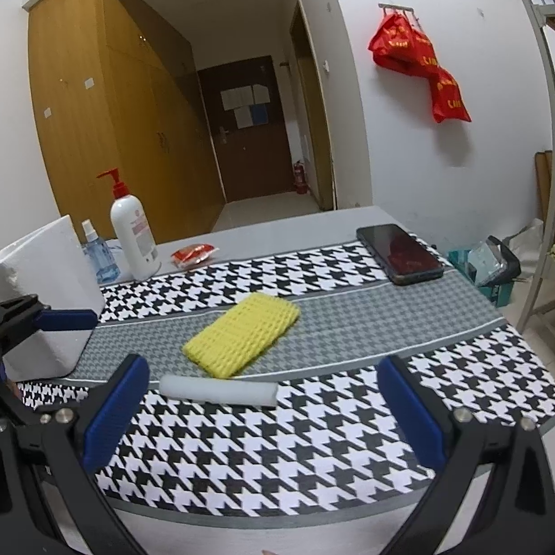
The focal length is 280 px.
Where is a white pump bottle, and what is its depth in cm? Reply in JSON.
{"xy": [132, 237], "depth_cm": 41.1}
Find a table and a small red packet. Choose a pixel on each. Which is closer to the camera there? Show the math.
Table: at (307, 224), depth ≈ 51.8 cm
Small red packet: at (193, 255), depth ≈ 44.0 cm
Depths: 44.0 < 51.8
Closer: small red packet
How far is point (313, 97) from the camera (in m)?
2.220
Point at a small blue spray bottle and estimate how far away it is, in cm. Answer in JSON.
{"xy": [99, 258], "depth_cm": 46.3}
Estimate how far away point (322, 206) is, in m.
2.853
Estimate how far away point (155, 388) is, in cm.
23.6
